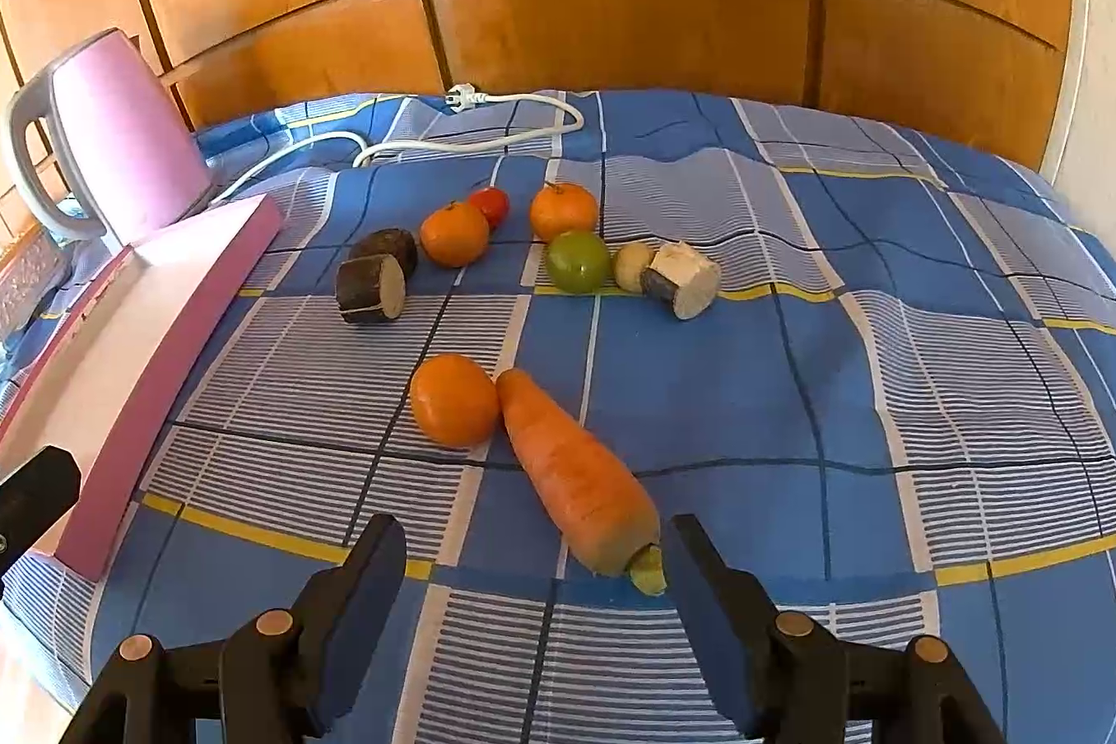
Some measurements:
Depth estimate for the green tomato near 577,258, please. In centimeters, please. 23.9 cm.
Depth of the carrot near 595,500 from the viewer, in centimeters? 14.7 cm.
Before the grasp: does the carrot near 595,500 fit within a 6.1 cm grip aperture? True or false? True.
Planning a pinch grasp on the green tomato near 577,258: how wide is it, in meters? 0.032 m.
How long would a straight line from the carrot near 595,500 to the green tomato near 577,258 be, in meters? 0.133 m.
